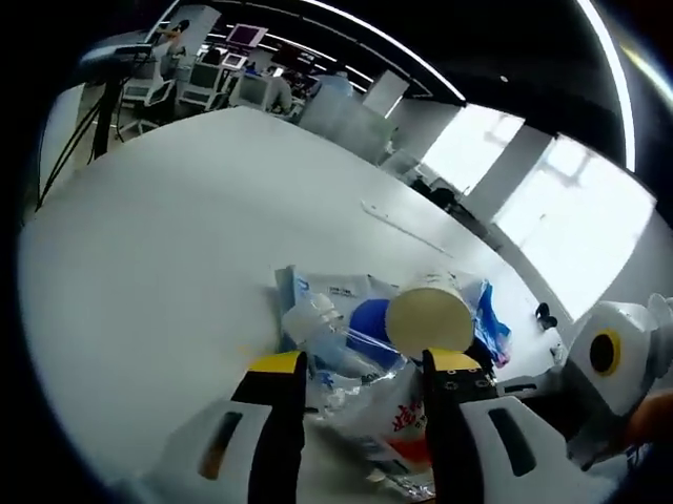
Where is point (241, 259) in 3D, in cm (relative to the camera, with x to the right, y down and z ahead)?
(-9.7, 0.0, 16.9)

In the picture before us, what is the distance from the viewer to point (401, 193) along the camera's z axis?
30.27 inches

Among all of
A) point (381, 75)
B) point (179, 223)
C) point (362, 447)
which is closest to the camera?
point (362, 447)

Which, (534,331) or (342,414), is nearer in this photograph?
(342,414)

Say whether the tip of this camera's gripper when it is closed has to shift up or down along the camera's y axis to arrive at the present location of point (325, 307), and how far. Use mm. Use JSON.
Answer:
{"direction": "up", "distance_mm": 22}

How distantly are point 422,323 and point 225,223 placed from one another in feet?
0.658

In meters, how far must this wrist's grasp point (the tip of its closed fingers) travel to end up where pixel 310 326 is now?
0.027

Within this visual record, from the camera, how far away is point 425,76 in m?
3.463

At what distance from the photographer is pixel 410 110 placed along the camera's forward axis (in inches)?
189.83

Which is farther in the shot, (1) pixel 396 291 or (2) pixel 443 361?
(1) pixel 396 291

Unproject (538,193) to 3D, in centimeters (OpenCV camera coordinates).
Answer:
(228.2, -82.6, 202.5)

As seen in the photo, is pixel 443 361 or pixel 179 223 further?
pixel 179 223

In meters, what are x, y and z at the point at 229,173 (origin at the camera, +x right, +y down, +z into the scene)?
(-0.173, -0.116, 0.251)

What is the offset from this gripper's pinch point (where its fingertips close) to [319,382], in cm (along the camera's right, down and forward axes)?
(-2.0, 2.4, -0.6)

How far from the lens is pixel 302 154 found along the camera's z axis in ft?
1.583

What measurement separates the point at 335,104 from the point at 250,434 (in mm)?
1159

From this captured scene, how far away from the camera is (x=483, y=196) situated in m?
2.732

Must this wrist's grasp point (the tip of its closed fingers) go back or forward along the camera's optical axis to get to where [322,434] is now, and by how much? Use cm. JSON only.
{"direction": "back", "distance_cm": 2.2}

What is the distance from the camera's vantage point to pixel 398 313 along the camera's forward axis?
17.6 centimetres

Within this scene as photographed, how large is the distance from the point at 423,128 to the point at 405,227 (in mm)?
4972

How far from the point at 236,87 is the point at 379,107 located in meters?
3.816

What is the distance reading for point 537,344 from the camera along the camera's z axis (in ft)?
1.692

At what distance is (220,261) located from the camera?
0.503ft

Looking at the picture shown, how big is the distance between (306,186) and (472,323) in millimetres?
318

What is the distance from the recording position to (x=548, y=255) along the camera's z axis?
1.812m

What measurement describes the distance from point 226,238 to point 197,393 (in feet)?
0.440

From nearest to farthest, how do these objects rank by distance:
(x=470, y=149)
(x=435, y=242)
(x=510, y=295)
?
(x=435, y=242) → (x=510, y=295) → (x=470, y=149)
